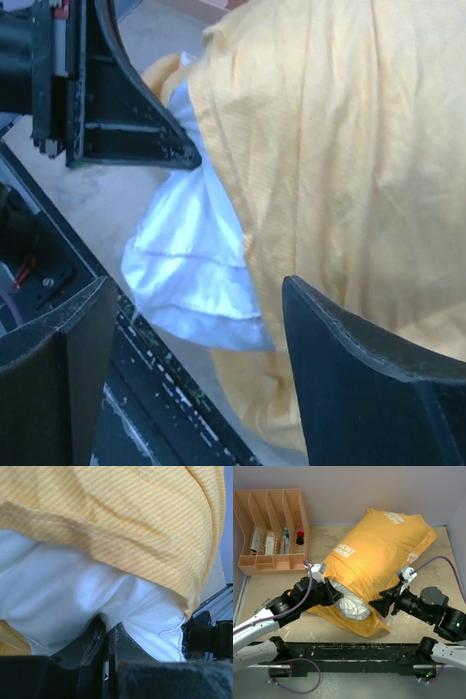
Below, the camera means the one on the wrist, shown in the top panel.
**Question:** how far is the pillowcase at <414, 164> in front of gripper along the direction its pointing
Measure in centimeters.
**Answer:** Around 8.0 cm to go.

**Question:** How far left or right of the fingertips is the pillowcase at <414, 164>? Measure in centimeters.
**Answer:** Approximately 10.8 cm to the right.

